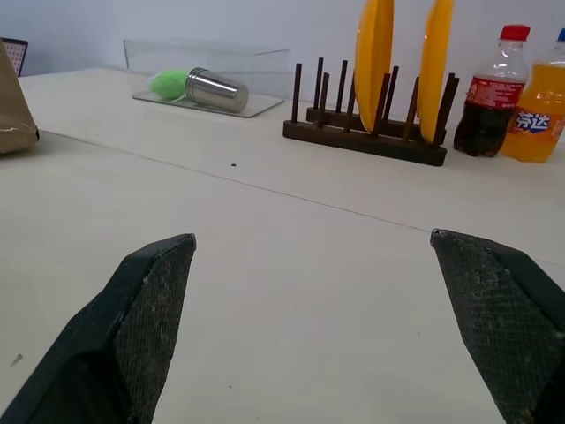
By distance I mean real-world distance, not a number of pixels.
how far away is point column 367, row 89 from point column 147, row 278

It comes to 36.8 cm.

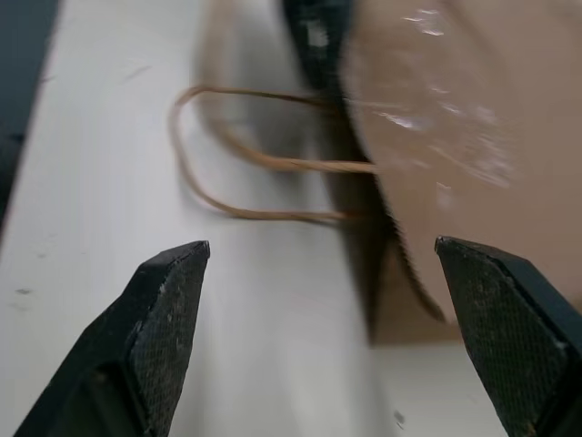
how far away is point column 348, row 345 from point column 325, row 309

It comes to 1.9 cm.

